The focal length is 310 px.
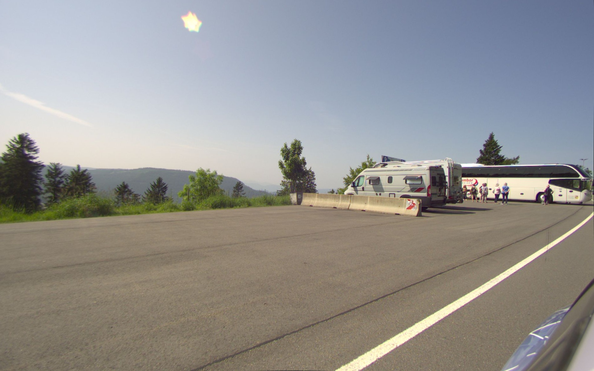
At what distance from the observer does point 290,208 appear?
17780 millimetres

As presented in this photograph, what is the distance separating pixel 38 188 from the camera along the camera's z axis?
66931 millimetres

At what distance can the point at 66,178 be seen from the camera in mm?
71917

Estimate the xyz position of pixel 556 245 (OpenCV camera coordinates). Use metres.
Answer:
(6.67, 1.54, 7.77)

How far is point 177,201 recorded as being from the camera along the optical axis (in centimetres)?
1706

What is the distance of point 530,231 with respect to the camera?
9.91 m

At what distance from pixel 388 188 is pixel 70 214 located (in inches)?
639

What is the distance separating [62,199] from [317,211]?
11.9 m

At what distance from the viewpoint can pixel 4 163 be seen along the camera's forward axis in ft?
217

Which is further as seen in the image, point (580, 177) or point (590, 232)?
point (580, 177)

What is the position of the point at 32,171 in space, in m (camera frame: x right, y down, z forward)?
(-56.67, -2.12, 66.76)

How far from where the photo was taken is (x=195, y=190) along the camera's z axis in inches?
952

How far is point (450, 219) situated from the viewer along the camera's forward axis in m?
13.3

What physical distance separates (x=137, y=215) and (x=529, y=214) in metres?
19.4

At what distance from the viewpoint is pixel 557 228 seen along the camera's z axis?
10.8 meters

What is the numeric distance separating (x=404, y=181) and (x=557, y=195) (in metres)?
18.8

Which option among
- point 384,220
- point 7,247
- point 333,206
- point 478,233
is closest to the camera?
point 7,247

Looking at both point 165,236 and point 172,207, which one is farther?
point 172,207

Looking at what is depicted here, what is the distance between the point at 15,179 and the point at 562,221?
86221 millimetres

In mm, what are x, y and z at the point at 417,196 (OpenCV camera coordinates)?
(6816, 763, 16836)

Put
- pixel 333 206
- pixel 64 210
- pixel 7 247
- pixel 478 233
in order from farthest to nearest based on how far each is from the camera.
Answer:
1. pixel 333 206
2. pixel 64 210
3. pixel 478 233
4. pixel 7 247

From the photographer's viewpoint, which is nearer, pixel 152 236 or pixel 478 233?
pixel 152 236

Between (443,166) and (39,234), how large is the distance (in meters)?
17.9
